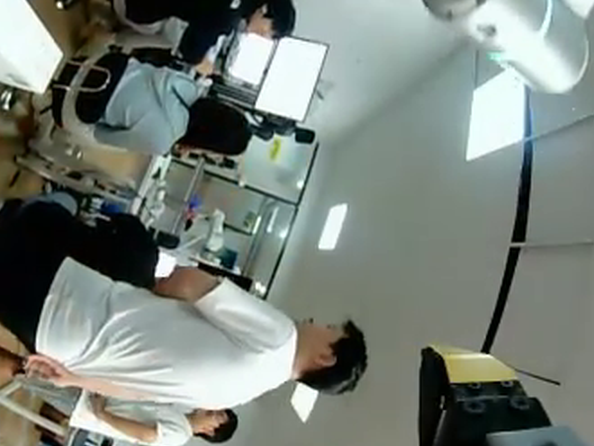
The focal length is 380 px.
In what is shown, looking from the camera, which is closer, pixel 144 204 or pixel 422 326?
pixel 144 204

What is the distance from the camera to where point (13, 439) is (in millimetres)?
2587

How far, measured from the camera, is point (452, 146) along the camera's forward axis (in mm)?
2803

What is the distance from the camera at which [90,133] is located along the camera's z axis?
4.165 ft

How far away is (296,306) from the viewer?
5.06 meters

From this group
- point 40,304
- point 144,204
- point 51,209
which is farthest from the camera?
point 144,204

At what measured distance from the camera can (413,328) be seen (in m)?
2.49

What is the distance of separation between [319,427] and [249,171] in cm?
384.0

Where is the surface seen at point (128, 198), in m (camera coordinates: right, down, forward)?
(-0.823, -0.113, 1.732)

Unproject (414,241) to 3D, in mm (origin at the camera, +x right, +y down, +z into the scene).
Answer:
(940, 159, 2910)

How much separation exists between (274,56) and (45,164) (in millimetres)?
1656

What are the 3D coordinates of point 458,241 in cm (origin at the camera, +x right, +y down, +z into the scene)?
(108.3, 14.1, 237.2)

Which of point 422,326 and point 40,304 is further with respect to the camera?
point 422,326

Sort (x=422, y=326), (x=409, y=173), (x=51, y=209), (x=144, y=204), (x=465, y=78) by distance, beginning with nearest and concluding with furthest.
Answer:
(x=51, y=209), (x=144, y=204), (x=422, y=326), (x=465, y=78), (x=409, y=173)

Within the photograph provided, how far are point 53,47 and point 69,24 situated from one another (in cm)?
178.9

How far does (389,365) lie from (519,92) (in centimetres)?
201.7

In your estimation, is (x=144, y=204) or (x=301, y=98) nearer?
(x=144, y=204)

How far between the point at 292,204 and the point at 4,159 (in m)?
4.57

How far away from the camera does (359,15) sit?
297.8 cm

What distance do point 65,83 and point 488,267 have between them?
7.453ft

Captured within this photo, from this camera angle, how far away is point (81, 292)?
81.3 centimetres

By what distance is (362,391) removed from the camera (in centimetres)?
270.0

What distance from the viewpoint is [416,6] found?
2656mm
